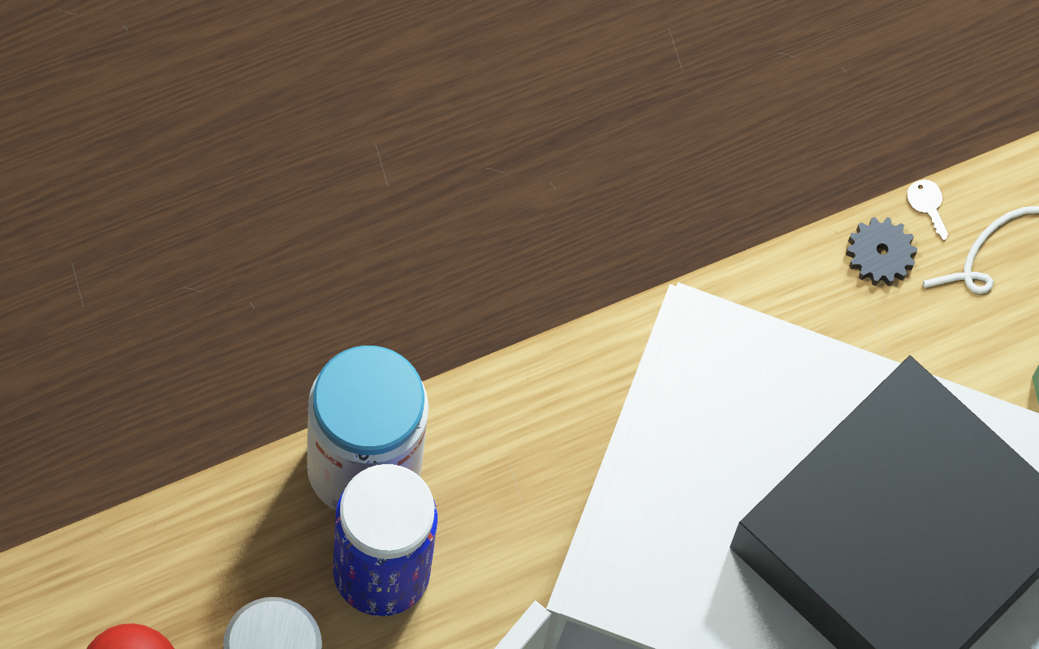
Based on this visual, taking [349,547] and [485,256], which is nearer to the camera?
[349,547]

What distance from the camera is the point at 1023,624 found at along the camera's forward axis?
8.358 feet

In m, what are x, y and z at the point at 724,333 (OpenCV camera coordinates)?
(0.139, 0.006, 2.607)

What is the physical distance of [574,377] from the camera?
2791 mm

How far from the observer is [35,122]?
3.716 metres

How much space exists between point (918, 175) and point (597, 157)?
0.313 m

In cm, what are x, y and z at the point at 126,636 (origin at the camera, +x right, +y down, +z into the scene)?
(-26.9, 21.4, 264.1)

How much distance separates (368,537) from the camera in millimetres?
2585

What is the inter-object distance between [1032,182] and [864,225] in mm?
136

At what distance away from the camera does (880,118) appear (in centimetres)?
377.2

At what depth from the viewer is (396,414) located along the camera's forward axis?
2615 millimetres

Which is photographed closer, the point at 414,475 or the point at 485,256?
the point at 414,475

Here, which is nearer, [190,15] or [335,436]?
[335,436]

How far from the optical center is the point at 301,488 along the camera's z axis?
274.9 cm

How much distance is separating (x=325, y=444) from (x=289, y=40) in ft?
3.928

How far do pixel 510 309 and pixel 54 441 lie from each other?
0.450 meters

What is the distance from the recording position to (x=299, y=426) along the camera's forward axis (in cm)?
362.4
